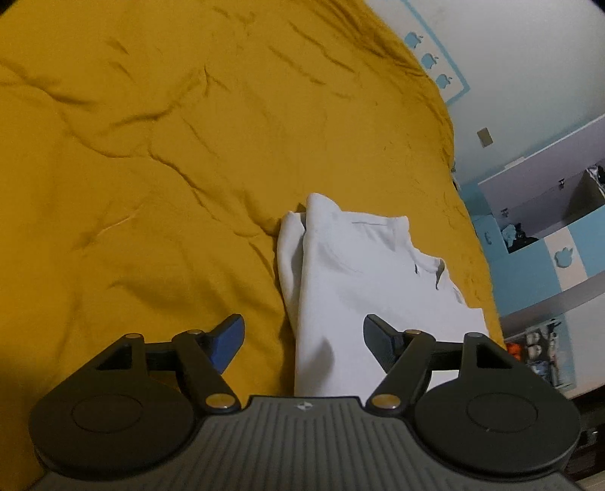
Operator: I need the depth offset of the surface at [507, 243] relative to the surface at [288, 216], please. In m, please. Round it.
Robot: 1.5
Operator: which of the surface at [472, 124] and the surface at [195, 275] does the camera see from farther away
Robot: surface at [472, 124]
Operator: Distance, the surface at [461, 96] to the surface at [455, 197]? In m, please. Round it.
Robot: 1.1
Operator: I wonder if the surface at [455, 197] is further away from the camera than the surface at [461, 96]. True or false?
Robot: False
